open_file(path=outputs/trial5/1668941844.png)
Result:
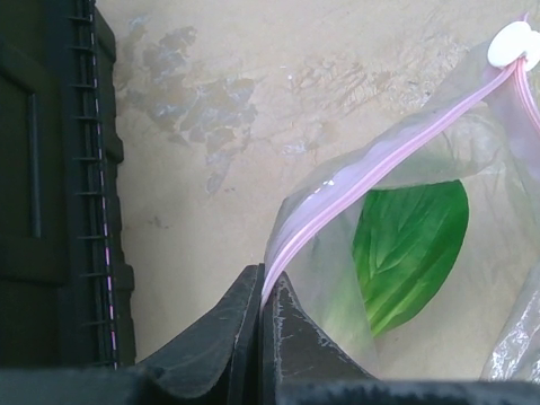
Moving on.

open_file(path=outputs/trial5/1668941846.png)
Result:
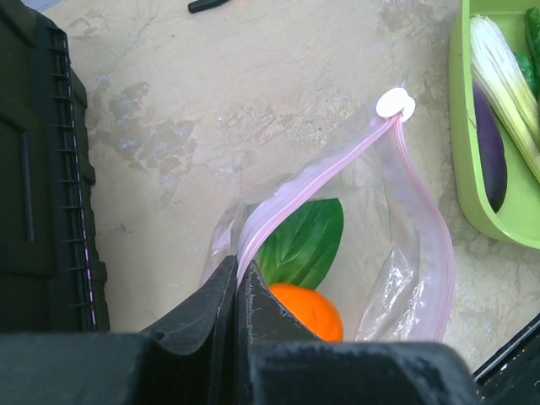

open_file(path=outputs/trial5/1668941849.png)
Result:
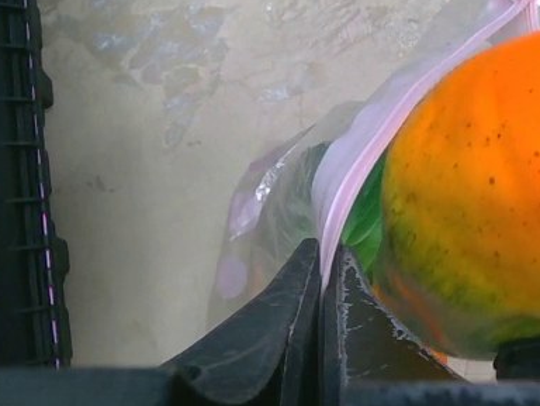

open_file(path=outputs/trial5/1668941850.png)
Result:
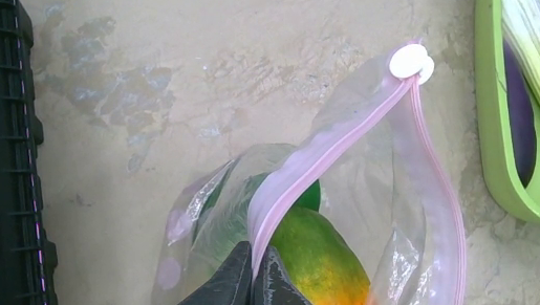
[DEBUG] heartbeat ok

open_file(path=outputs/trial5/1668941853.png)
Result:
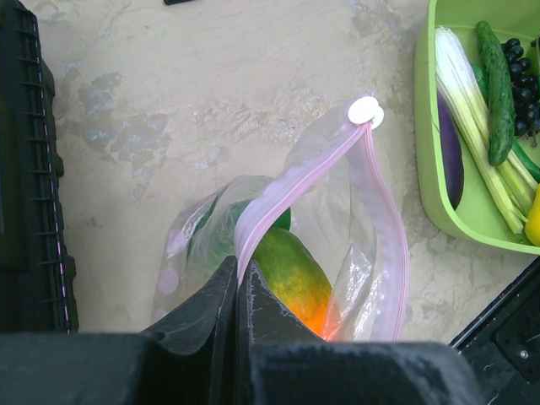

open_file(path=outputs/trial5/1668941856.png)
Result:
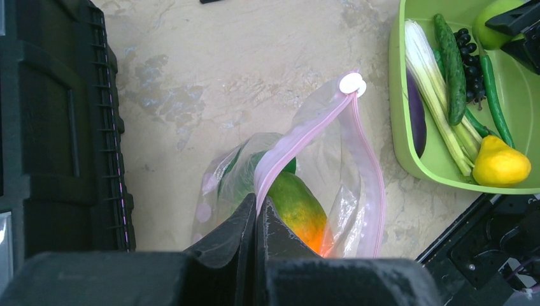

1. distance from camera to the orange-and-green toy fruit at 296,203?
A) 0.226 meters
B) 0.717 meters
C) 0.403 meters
A
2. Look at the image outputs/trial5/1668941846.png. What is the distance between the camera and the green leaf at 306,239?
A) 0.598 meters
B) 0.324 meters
B
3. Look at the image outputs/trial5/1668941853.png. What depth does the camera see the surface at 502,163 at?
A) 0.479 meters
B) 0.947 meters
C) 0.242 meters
A
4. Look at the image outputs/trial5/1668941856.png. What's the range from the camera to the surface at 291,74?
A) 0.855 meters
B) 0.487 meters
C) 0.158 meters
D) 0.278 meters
B
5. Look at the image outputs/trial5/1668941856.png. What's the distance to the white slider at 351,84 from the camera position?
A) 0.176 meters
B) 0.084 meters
A
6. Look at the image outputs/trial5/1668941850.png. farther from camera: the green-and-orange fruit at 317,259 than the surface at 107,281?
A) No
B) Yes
A
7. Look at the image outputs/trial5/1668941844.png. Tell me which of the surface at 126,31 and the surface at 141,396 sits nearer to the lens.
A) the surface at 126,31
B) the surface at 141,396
B
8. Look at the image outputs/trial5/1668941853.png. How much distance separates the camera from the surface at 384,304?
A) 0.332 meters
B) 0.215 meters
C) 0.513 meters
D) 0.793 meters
B
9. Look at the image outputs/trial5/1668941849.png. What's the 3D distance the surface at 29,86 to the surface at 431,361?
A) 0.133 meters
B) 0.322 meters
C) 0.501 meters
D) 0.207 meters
B
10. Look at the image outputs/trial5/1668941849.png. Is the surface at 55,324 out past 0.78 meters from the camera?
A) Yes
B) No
B
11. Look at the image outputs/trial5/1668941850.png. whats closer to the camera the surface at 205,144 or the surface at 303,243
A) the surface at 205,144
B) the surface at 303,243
B
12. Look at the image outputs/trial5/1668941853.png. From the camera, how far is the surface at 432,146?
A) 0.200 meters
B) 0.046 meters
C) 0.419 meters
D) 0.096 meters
C
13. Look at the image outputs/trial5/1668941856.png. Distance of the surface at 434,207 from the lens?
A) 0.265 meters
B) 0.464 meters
B
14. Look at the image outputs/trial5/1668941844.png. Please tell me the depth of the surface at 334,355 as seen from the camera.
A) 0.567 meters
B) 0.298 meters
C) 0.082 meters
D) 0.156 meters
C
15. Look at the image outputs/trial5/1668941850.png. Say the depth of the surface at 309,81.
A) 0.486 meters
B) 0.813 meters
A
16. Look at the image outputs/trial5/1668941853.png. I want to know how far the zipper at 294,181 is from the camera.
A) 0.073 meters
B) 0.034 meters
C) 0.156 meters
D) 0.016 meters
C
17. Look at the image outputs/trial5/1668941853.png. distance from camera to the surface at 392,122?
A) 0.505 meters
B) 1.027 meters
A
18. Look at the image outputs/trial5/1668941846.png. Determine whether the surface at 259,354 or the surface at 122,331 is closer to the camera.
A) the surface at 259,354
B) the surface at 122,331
A
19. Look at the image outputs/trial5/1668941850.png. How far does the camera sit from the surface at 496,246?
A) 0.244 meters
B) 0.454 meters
B
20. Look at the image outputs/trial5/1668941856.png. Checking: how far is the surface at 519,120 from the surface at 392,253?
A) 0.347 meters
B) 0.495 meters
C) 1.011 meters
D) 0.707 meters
A
